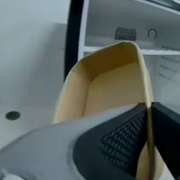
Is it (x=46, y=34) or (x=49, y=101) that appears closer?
(x=46, y=34)

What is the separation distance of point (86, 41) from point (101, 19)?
0.294 ft

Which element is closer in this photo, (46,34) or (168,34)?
(168,34)

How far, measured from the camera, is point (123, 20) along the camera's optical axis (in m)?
0.40

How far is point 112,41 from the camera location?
0.43 m

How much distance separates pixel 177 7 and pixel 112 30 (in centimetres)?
24.5

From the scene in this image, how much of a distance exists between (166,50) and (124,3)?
8.10 inches

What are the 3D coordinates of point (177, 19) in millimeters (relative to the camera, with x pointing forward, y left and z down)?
(271, -247, -198)

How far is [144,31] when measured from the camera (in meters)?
0.43

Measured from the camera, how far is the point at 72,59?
0.751 ft

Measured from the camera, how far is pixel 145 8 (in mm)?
233

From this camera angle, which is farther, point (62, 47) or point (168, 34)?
point (62, 47)

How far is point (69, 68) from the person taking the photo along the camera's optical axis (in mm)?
234

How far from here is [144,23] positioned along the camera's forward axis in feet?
1.36

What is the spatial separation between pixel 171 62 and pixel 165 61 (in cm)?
3.9

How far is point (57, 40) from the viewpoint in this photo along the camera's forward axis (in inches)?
23.22

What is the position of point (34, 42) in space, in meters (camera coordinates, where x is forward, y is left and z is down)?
(0.583, 0.259, -0.188)

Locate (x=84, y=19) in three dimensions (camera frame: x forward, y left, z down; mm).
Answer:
(202, 18, -115)

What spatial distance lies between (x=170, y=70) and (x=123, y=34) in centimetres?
24.2

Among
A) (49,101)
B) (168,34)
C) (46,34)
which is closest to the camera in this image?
(168,34)

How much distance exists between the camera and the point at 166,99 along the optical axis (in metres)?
0.49

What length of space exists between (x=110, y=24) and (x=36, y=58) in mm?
380

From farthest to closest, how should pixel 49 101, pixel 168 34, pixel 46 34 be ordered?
pixel 49 101
pixel 46 34
pixel 168 34
